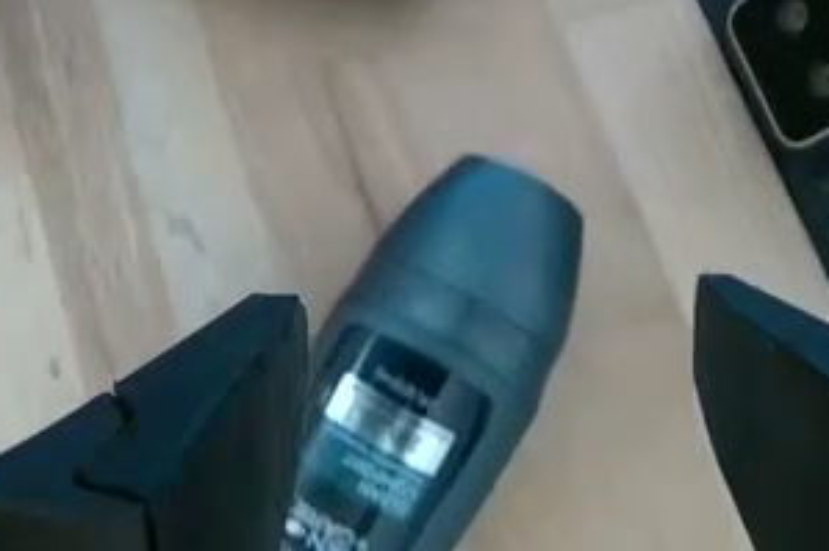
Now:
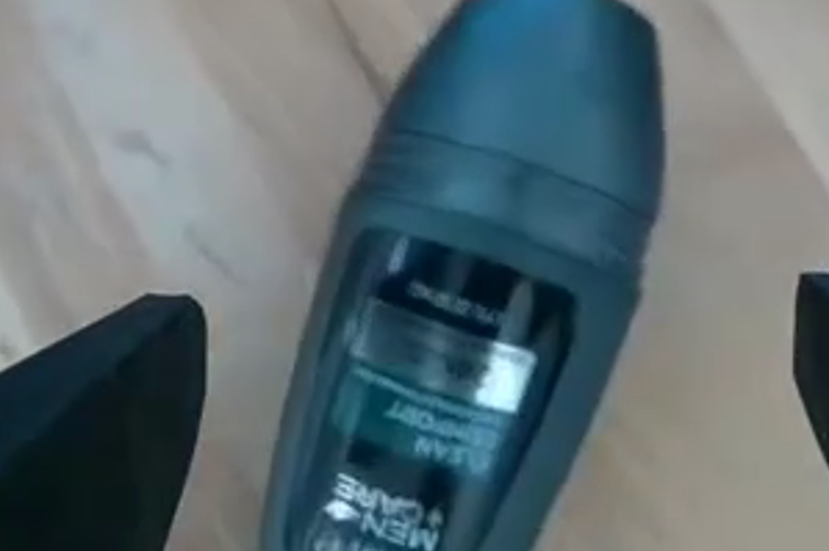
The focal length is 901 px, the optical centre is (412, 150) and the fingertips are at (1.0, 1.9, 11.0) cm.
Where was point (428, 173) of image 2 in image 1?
[402, 292]
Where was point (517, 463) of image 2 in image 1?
[430, 512]
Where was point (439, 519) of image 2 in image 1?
[365, 545]
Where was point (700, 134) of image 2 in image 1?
[604, 299]
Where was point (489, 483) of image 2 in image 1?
[406, 524]
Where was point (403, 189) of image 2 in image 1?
[382, 301]
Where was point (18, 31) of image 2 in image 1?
[110, 125]
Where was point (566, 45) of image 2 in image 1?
[517, 219]
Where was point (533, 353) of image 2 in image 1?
[453, 433]
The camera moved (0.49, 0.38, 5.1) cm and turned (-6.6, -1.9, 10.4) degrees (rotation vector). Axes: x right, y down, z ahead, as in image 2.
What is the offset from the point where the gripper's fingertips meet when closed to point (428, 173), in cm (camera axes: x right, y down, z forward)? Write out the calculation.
Same point in image 1: (402, 292)
Lens distortion: small
With the camera's turn undone = (402, 292) rotated by (6.6, 1.9, -10.4) degrees = (448, 184)
Parallax in x = 448 - 428 = 20 px
Pixels from centre = 448 - 412 = 36 px
Depth = (focal length × move right - pixels from centre × move ahead) / parallax = (901 × 0.49 - 36 × 5.1) / 20 = (441.49 - 183.6) / 20 = 257.89 / 20 = 12.9 cm
Right of the camera = (x - centre x) × depth / focal length = (428 - 412) × 12.9 / 901 = 0.2 cm
Down from the camera = (y - centre y) × depth / focal length = (173 - 150) × 12.9 / 901 = 0.3 cm
From the fingertips = (right, down, depth) - fingertips = (0.2, 0.3, 12.9) - (1.0, 1.9, 11.0) = (-0.8, -1.6, 1.9) cm
Between the fingers? no
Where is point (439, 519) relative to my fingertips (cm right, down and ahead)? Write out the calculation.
Same point in image 1: (365, 545)
Lens distortion: small
With the camera's turn undone = (365, 545) rotated by (6.6, 1.9, -10.4) degrees = (456, 426)
Parallax in y = 426 - 519 = -93 px
Pixels from centre = 426 - 150 = 276 px
Depth = (focal length × move down - pixels from centre × move ahead) / parallax = (901 × 0.38 - 276 × 5.1) / (-93) = (342.38 - 1407.6) / (-93) = -1065.22 / (-93) = 11.5 cm
Right of the camera = (x - centre x) × depth / focal length = (439 - 412) × 11.5 / 901 = 0.3 cm
Down from the camera = (y - centre y) × depth / focal length = (519 - 150) × 11.5 / 901 = 4.7 cm
From the fingertips = (right, down, depth) - fingertips = (0.3, 4.7, 11.5) - (1.0, 1.9, 11.0) = (-0.7, 2.8, 0.5) cm
Between the fingers? no
